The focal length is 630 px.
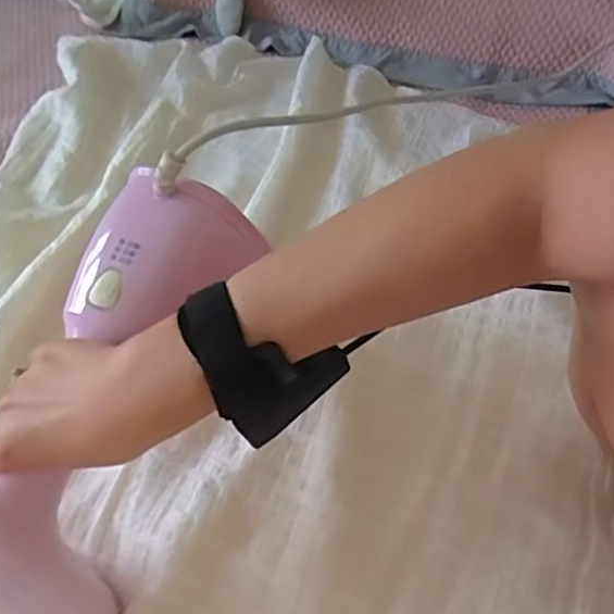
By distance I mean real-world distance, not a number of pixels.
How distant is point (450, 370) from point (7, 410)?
0.962 feet

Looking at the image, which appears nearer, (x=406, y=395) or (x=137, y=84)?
(x=406, y=395)

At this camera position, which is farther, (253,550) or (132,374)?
(253,550)

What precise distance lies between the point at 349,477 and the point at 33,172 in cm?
42.1

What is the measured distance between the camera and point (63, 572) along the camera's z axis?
366 millimetres

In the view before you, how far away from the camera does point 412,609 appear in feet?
1.28

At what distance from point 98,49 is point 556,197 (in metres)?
0.58

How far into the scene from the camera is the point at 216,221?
399 mm

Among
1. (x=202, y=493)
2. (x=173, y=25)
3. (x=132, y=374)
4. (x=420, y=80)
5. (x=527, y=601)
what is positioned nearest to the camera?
(x=132, y=374)

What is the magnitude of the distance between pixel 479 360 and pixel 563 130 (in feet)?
0.80

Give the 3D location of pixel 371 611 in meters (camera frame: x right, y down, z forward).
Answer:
(0.040, 0.181, 0.389)

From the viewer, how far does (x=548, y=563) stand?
0.40 m

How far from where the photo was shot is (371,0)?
25.27 inches

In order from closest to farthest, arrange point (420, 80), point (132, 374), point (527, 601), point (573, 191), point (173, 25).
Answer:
point (573, 191), point (132, 374), point (527, 601), point (420, 80), point (173, 25)

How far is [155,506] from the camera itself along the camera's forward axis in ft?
1.44

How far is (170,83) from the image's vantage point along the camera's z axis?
65.2cm

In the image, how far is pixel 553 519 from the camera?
40.8cm

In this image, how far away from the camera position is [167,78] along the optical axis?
655 mm

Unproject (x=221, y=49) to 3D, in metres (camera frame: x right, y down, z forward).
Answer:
(-0.091, -0.277, 0.670)

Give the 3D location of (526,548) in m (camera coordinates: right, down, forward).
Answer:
(0.141, 0.154, 0.402)

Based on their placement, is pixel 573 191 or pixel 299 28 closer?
pixel 573 191

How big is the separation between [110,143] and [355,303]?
438 millimetres

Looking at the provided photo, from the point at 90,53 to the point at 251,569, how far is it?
1.766 feet
